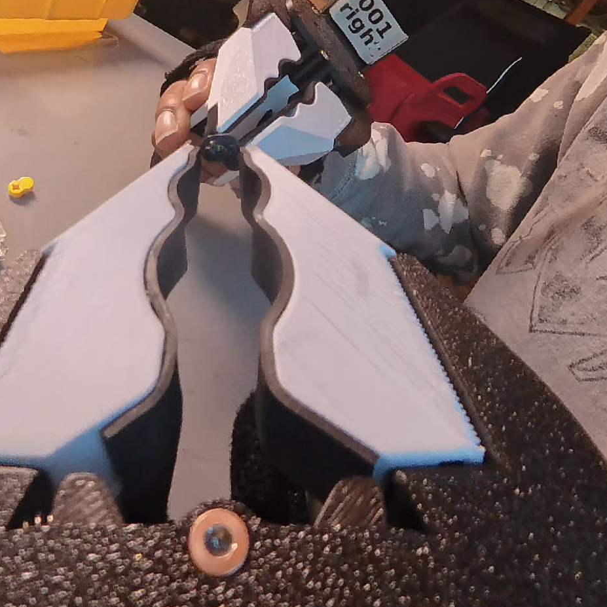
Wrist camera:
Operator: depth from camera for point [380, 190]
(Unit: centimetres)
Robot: 40.6cm.
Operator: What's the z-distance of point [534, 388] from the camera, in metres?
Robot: 0.081m.
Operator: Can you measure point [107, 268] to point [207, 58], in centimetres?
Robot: 17.5cm.
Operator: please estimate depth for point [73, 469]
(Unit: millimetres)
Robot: 64mm.
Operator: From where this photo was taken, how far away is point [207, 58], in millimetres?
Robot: 225mm.
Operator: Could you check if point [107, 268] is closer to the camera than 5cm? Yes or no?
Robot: No.
